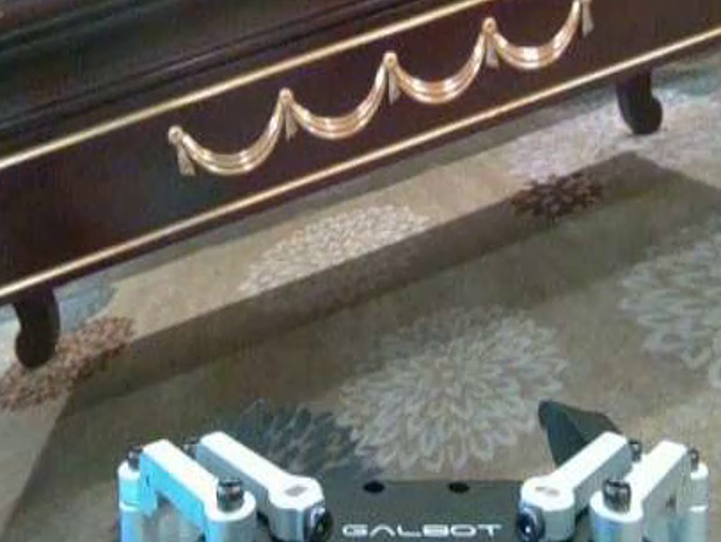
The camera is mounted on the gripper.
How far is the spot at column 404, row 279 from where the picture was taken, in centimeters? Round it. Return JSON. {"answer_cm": 114}
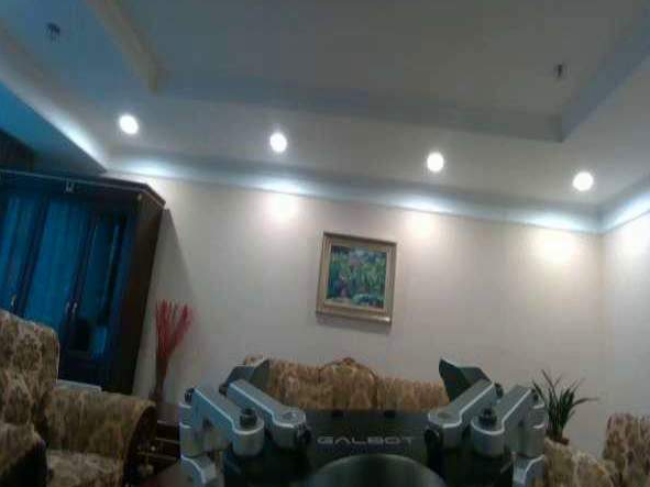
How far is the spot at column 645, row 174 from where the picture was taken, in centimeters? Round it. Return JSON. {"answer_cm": 308}
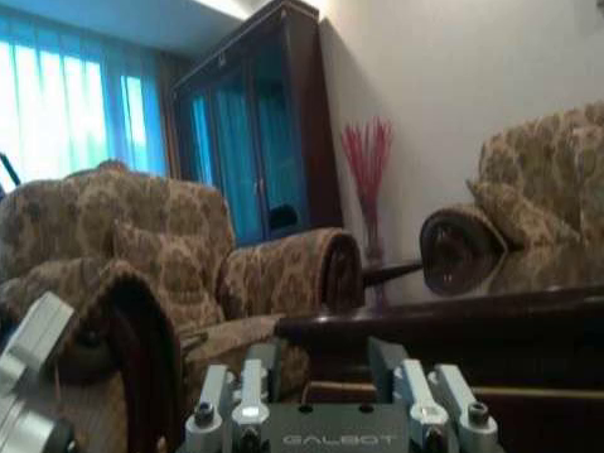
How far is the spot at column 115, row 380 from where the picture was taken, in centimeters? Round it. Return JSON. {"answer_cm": 97}
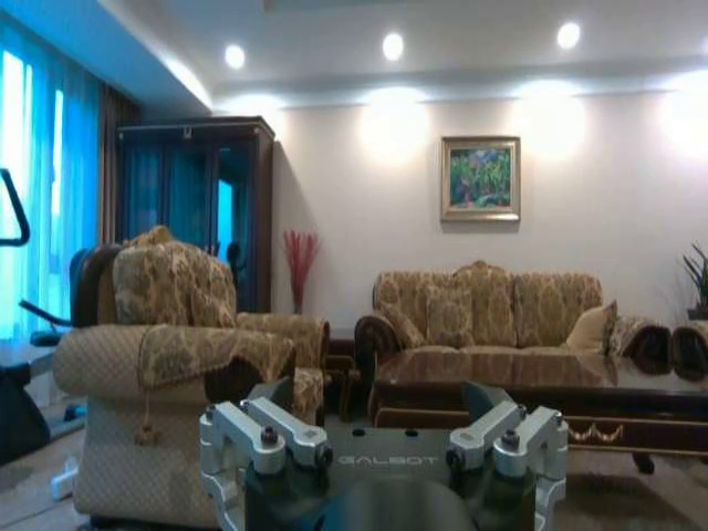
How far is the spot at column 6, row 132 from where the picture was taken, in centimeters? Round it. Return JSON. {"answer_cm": 285}
